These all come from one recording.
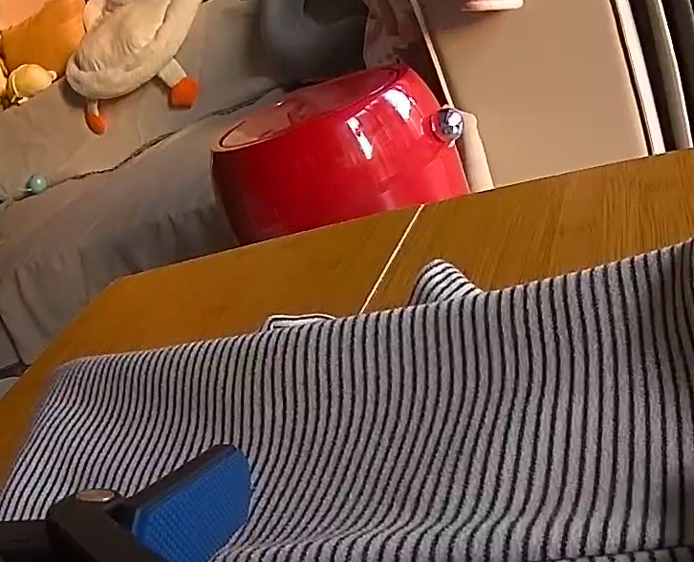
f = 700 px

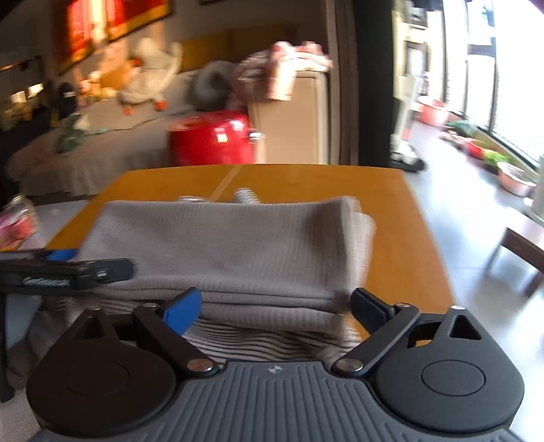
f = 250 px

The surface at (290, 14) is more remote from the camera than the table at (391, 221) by 34 inches.
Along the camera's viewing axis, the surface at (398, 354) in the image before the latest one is 8 inches out.
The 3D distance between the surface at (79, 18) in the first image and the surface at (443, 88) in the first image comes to 59 inches.
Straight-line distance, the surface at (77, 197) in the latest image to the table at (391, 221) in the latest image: 65 inches.
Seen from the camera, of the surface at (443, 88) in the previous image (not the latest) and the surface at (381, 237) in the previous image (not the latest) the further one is the surface at (443, 88) in the previous image (not the latest).
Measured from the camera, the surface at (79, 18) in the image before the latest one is 75 inches away.
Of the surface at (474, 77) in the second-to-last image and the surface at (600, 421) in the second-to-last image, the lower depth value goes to the surface at (600, 421) in the second-to-last image.
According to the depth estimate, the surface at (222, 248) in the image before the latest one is 43 inches from the camera.
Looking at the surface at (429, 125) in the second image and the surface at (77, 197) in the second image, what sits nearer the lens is the surface at (77, 197) in the second image.
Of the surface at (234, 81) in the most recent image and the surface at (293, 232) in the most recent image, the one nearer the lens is the surface at (293, 232) in the most recent image.
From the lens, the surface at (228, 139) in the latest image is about 25 inches away.
